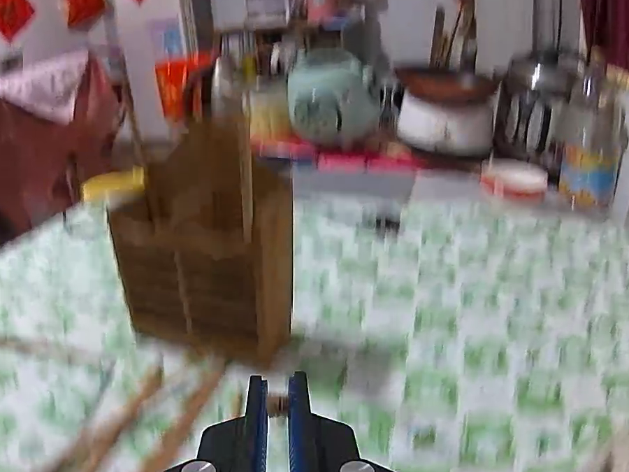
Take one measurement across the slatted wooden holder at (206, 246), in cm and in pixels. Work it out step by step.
Physical size ≈ 19.8 cm
Edges: (200, 121), (200, 349)
Size in the image = 349 − 121 = 228 px
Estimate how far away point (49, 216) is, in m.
1.852
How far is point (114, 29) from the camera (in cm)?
256.3
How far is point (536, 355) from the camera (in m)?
0.339
